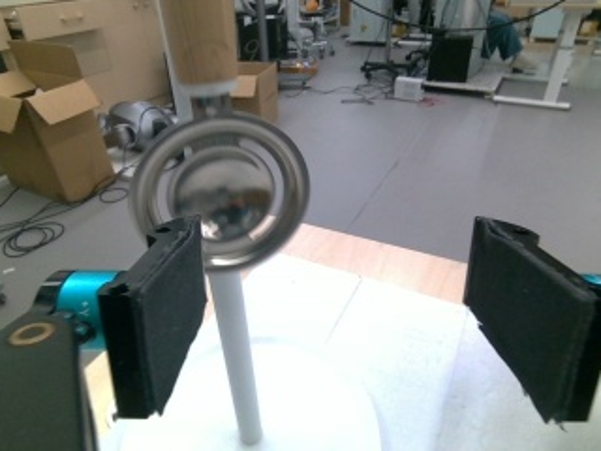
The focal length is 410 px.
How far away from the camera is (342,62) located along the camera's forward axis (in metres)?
4.117

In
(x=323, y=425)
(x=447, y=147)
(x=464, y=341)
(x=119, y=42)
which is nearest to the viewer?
(x=323, y=425)

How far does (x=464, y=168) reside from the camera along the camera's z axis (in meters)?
2.120

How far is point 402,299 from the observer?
468mm

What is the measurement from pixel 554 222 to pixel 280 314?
5.316ft

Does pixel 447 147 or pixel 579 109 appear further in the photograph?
pixel 579 109

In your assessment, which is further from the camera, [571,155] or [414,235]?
[571,155]

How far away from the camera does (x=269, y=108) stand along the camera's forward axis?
2607 millimetres

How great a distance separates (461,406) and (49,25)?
259.7 cm

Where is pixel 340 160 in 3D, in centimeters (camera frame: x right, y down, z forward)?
(22.2, -35.6, 224.5)

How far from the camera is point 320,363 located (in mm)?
385

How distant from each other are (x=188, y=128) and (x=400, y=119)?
276.5cm

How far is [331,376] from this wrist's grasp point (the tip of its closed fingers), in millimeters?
291

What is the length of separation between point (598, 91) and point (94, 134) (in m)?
3.533

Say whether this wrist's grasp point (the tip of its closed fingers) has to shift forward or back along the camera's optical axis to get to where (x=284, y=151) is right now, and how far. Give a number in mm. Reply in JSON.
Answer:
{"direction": "forward", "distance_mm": 64}

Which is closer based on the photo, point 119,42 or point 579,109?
point 119,42

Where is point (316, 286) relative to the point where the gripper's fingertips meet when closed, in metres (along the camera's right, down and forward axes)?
(0.011, 0.066, 0.376)

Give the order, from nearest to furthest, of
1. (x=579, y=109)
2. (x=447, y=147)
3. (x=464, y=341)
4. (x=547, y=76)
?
(x=464, y=341), (x=447, y=147), (x=579, y=109), (x=547, y=76)

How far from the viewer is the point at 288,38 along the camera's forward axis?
3697 mm

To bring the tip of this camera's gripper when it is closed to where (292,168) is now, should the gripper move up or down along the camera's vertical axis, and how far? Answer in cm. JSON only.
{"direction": "up", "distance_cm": 3.2}

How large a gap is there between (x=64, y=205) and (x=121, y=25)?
132.4 cm

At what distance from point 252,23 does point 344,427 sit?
12.125ft

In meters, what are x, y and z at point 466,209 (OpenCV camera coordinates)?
(0.728, -0.070, 1.787)

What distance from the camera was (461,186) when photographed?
195.9 centimetres

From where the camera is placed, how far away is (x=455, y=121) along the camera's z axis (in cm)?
269.7

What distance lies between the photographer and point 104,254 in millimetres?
1578

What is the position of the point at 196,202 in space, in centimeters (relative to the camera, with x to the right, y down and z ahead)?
(-4.5, -1.0, 17.7)
